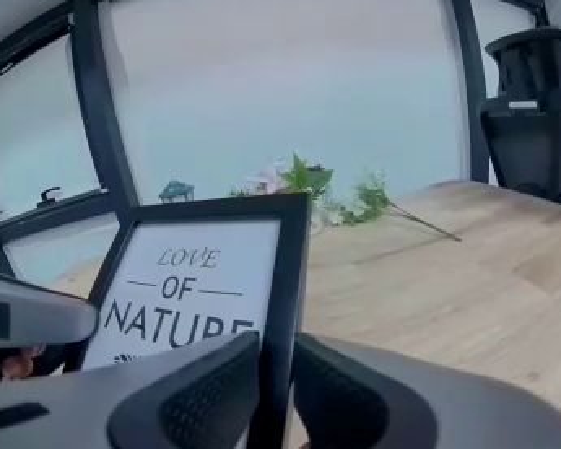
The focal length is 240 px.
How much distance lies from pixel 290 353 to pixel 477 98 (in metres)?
1.400

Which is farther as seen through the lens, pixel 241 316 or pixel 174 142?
pixel 174 142

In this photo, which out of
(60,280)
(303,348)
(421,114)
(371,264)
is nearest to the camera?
(303,348)

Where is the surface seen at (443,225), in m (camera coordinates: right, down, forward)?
(0.355, 0.004, 0.479)

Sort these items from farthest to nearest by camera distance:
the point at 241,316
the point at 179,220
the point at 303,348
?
the point at 179,220
the point at 241,316
the point at 303,348

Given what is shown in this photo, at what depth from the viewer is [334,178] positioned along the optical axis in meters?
1.036

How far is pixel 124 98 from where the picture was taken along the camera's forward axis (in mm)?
827

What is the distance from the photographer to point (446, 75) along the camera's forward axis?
0.939 meters

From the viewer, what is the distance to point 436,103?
0.980 metres

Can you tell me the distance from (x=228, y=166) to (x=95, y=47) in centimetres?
72.6

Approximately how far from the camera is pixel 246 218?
14.5 centimetres

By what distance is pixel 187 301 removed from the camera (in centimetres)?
13.3

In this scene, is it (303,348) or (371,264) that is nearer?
(303,348)

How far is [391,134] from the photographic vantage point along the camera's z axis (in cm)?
100.6

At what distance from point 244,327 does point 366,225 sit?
0.497 m

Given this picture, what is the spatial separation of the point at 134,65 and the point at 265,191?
863 mm

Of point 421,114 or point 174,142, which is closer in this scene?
point 174,142

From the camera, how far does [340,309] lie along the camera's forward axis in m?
0.318

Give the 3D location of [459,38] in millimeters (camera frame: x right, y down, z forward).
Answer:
(883, -903, 854)

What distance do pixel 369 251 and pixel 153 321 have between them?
15.67 inches

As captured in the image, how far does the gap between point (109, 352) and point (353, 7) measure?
4.258 ft

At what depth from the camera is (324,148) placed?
0.993 meters

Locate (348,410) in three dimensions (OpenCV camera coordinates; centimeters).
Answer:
(2.4, 6.4, 7.2)
